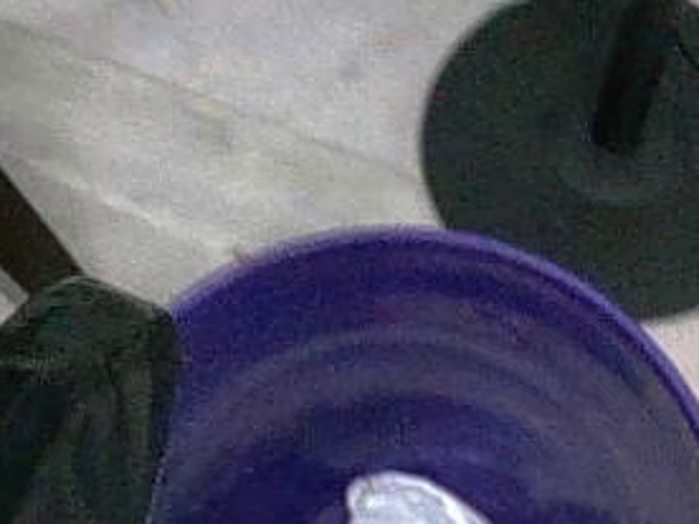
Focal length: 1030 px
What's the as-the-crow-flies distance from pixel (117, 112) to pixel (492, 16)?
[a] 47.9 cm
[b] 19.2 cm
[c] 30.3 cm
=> c
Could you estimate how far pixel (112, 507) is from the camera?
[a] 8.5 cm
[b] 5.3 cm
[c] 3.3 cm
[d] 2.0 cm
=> a
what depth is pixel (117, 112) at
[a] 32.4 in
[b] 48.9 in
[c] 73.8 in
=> a
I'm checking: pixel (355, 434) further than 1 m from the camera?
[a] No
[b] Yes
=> a
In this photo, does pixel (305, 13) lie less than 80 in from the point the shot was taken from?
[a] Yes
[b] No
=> a
